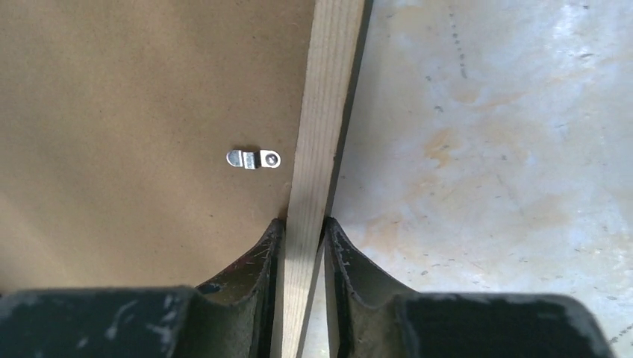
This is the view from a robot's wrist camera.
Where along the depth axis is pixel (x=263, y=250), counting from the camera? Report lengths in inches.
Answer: 4.0 inches.
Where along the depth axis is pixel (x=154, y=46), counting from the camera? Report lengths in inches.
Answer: 5.0 inches.
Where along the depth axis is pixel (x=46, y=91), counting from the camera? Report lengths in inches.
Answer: 6.0 inches.
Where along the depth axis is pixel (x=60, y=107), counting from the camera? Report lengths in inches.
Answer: 6.1 inches.
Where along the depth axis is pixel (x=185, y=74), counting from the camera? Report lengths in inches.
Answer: 5.1 inches.
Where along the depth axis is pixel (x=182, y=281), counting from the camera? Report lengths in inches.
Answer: 7.5 inches.
